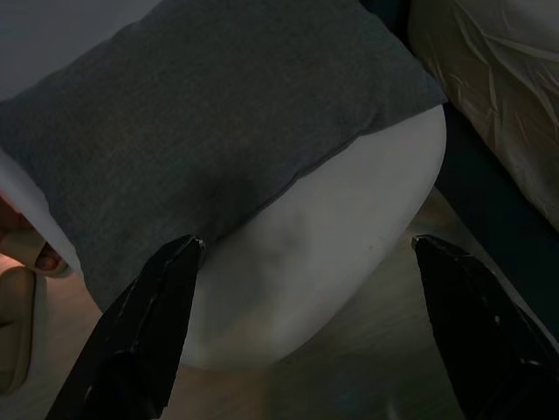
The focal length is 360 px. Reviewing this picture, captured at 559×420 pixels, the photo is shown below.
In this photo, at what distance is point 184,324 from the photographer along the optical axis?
97mm

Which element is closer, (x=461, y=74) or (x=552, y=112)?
(x=552, y=112)

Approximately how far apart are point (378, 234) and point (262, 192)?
0.142 m

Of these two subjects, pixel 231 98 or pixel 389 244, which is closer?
pixel 231 98

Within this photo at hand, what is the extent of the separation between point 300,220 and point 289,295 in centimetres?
8.1

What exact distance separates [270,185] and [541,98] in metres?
0.385

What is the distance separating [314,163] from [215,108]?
111 millimetres

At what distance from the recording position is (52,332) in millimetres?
832

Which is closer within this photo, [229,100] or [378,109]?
[229,100]

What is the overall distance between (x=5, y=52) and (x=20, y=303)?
2.338ft

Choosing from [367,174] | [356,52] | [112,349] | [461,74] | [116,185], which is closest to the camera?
[112,349]

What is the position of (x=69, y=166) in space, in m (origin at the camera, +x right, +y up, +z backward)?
(-0.179, 0.034, -0.295)

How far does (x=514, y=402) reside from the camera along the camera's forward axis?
6.8cm

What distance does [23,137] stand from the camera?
30.8cm

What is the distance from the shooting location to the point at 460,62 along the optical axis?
0.545 metres

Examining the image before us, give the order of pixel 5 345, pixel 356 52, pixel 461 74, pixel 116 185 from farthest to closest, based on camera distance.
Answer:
1. pixel 5 345
2. pixel 461 74
3. pixel 356 52
4. pixel 116 185

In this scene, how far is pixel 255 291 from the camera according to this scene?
1.223 ft

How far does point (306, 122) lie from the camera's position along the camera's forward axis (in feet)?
1.069

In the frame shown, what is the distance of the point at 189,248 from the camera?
0.101m

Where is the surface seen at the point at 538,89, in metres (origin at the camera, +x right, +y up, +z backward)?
(0.334, 0.152, -0.450)

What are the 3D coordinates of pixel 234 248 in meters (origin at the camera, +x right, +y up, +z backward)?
(-0.051, -0.045, -0.383)

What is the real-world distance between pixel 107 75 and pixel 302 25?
0.596 feet

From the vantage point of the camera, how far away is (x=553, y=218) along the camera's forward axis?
0.522m
